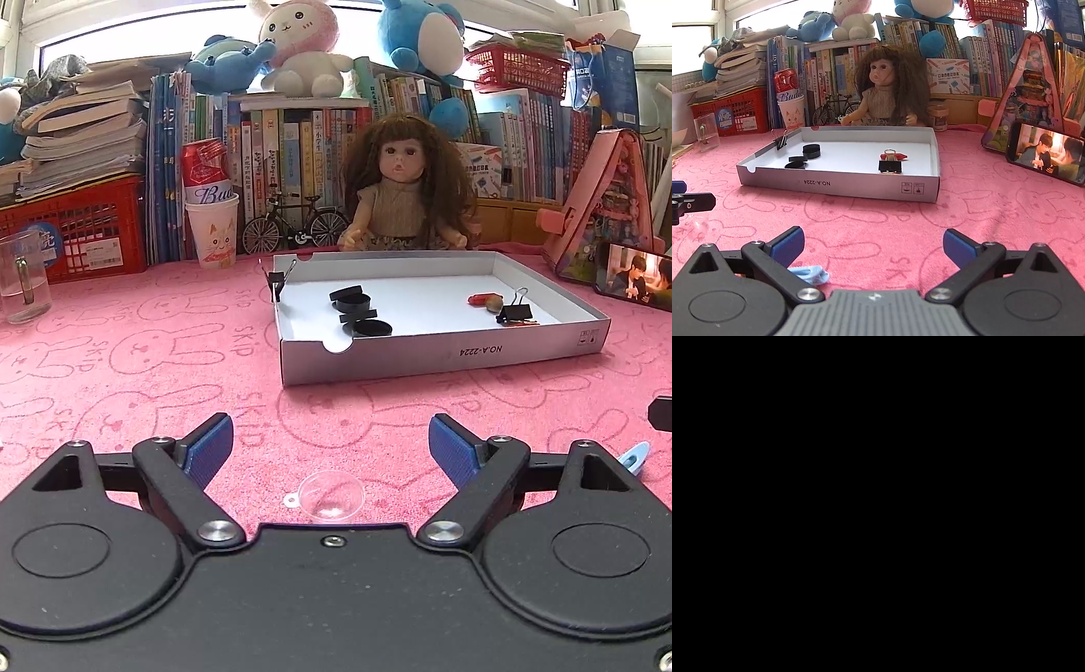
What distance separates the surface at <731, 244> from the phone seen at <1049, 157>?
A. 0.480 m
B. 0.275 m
A
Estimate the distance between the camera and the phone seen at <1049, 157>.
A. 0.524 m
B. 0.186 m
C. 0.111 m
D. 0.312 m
D
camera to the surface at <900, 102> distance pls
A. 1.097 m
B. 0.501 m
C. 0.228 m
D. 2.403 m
B
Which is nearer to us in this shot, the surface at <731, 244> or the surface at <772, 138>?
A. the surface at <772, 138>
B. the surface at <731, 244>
B
